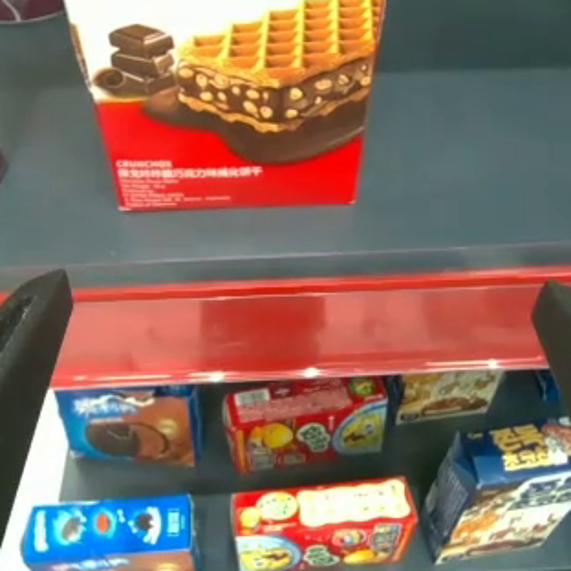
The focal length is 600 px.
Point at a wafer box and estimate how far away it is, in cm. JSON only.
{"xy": [227, 77], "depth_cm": 20.2}
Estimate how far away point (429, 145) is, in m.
0.268
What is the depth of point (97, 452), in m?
0.590
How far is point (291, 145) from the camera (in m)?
0.222
